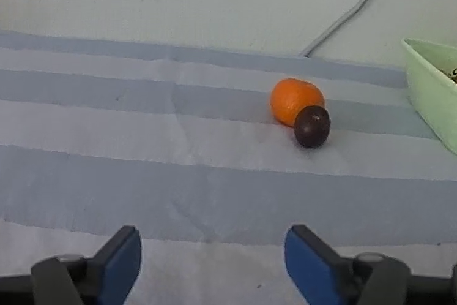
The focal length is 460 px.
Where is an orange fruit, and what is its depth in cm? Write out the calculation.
Position in the image: (292, 94)
Edges: (272, 112), (314, 85)
Size in pixels = sqrt((314 - 272)^2 + (112 - 85)^2) = 50 px
Physical size: about 3.5 cm
Depth = focal length * physical size / size in pixels = 460 * 3.5 / 50 = 32.2 cm
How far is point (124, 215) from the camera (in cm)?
20.7
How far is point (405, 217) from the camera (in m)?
0.237
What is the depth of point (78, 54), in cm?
39.2
